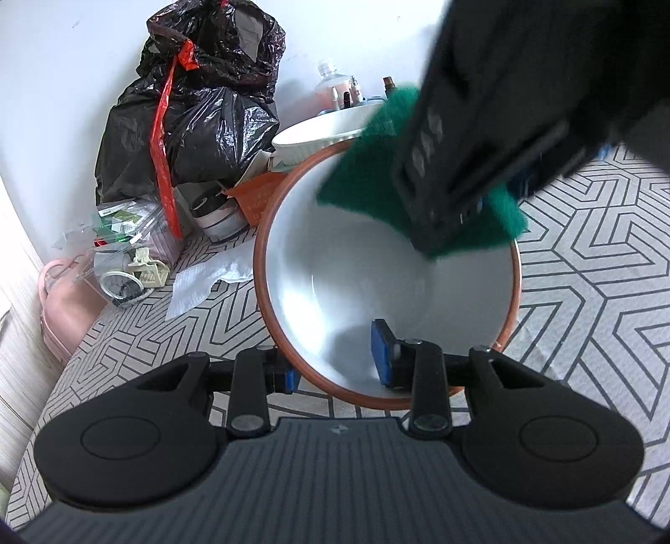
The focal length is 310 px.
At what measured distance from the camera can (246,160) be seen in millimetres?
367

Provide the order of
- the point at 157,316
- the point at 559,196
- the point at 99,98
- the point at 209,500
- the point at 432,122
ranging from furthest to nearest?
the point at 99,98 > the point at 157,316 > the point at 559,196 > the point at 432,122 > the point at 209,500

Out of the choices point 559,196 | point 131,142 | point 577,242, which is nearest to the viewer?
point 577,242

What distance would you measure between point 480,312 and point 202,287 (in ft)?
0.875

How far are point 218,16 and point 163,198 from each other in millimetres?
274

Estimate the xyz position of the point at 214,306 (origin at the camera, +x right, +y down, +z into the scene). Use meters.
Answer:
(-0.117, 0.046, 0.277)

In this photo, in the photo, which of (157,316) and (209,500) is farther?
(157,316)

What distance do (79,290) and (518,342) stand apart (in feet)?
1.857

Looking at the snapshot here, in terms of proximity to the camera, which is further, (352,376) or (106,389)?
(106,389)

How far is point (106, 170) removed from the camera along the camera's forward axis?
1.168ft

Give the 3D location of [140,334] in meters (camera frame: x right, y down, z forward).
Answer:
(-0.216, 0.084, 0.284)

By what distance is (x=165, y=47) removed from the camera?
31.9 centimetres

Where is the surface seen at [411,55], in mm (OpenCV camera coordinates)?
(128, -355, 454)

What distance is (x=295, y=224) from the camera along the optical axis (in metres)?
0.126

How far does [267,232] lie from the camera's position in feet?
0.375

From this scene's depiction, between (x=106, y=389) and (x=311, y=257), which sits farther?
(x=106, y=389)

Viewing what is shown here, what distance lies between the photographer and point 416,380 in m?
0.080

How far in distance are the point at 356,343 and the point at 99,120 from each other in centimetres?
66.0

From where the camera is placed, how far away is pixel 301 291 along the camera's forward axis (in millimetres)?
129

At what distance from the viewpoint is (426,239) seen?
5.58 inches

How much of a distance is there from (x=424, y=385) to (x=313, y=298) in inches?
2.70

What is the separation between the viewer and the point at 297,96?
47.2cm

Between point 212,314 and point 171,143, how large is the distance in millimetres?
228
